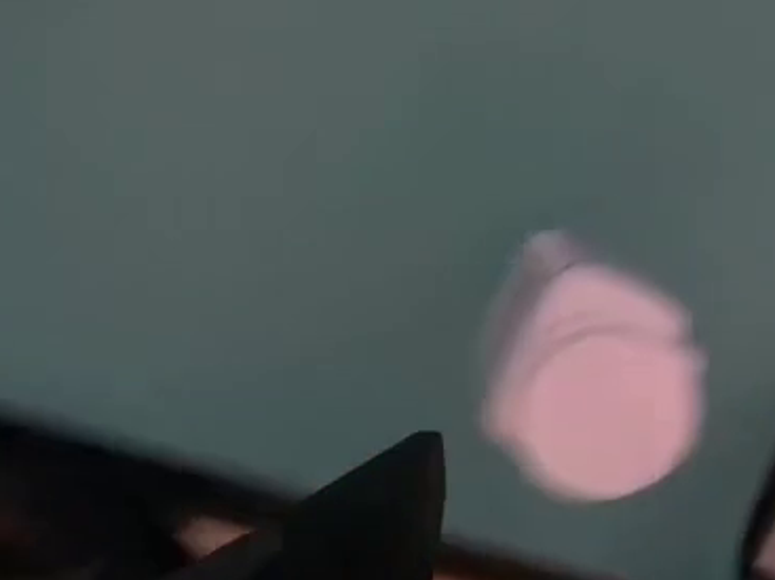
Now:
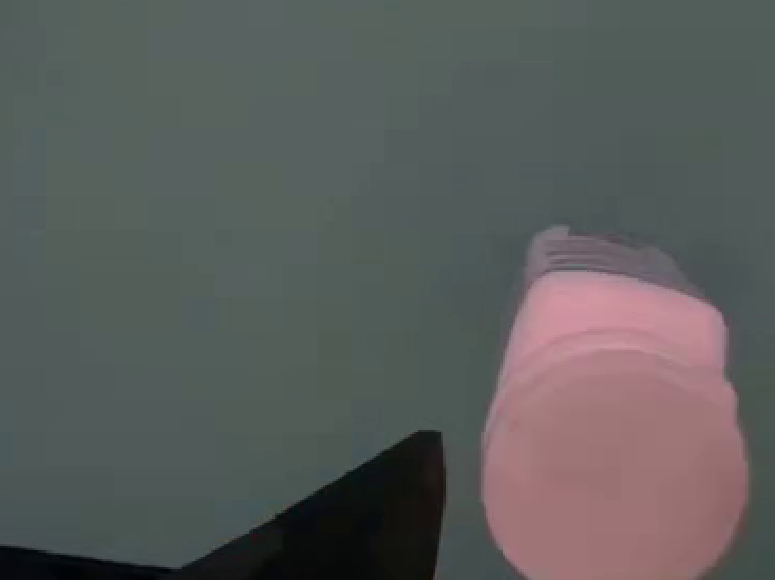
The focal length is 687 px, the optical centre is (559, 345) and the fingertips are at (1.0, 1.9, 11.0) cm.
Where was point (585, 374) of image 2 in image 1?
[597, 335]
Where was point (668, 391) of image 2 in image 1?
[641, 355]
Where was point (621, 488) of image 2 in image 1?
[612, 414]
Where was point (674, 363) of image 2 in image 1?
[646, 336]
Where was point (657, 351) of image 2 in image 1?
[634, 327]
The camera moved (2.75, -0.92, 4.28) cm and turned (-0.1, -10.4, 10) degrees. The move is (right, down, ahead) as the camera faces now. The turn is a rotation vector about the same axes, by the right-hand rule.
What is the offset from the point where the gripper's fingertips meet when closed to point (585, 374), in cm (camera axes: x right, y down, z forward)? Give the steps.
In image 1: (597, 335)
Lens distortion: small
Without the rotation = (597, 335) rotated by (0.1, 10.4, -10) degrees = (722, 316)
Shift in x = 722 - 585 = 137 px
Pixels from centre = 722 - 559 = 163 px
Depth = (focal length * move right - pixels from centre * move ahead) / shift = (687 * 2.75 - 163 * 4.28) / 137 = (1889.25 - 697.64) / 137 = 1191.61 / 137 = 8.7 cm
Right of the camera = (x - centre x) * depth / focal length = (585 - 559) * 8.7 / 687 = 0.3 cm
Down from the camera = (y - centre y) * depth / focal length = (374 - 345) * 8.7 / 687 = 0.4 cm
From the fingertips = (right, down, depth) - fingertips = (0.3, 0.4, 8.7) - (1.0, 1.9, 11.0) = (-0.7, -1.5, -2.3) cm
Between the fingers? no
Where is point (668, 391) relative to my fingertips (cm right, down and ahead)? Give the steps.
In image 1: (641, 355)
Lens distortion: small
Without the rotation = (641, 355) rotated by (0.1, 10.4, -10) degrees = (772, 328)
Shift in x = 772 - 668 = 104 px
Pixels from centre = 772 - 559 = 213 px
Depth = (focal length * move right - pixels from centre * move ahead) / shift = (687 * 2.75 - 213 * 4.28) / 104 = (1889.25 - 911.64) / 104 = 977.61 / 104 = 9.4 cm
Right of the camera = (x - centre x) * depth / focal length = (668 - 559) * 9.4 / 687 = 1.5 cm
Down from the camera = (y - centre y) * depth / focal length = (391 - 345) * 9.4 / 687 = 0.6 cm
From the fingertips = (right, down, depth) - fingertips = (1.5, 0.6, 9.4) - (1.0, 1.9, 11.0) = (0.5, -1.3, -1.6) cm
Between the fingers? maybe
